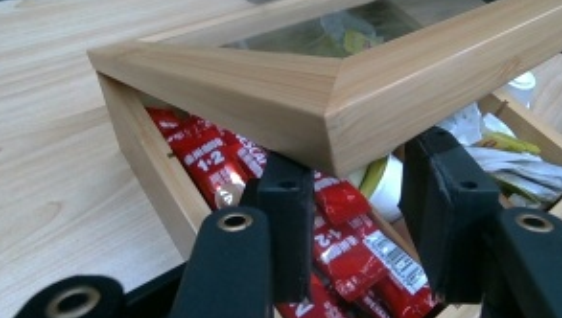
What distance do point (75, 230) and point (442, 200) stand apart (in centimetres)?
25.2

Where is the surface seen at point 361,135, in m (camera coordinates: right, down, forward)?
(0.015, -0.005, 0.078)

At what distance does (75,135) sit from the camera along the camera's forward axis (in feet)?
1.03

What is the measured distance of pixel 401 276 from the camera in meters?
0.19

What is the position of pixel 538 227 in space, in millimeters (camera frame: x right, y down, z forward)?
(42, 11, 66)

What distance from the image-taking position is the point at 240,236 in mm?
68

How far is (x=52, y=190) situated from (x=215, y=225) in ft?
0.83

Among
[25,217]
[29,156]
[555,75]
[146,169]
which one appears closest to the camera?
[146,169]

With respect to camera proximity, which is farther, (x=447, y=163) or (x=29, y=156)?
(x=29, y=156)

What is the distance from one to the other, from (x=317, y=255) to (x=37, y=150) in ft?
0.72

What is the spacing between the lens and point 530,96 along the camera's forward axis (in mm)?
366

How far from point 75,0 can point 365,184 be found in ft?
1.11

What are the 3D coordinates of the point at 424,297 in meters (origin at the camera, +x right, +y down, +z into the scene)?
(0.065, 0.063, 0.186)

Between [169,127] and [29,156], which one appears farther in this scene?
[29,156]

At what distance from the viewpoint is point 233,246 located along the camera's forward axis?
66 mm

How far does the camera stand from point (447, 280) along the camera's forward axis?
7.7 cm

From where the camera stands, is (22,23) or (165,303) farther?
(22,23)

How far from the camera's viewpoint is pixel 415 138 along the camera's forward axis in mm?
91

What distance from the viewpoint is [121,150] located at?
307 millimetres

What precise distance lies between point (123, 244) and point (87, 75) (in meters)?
0.16

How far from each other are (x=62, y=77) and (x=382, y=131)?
1.099 feet

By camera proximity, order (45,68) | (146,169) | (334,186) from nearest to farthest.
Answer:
(334,186), (146,169), (45,68)

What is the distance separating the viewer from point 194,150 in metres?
0.22
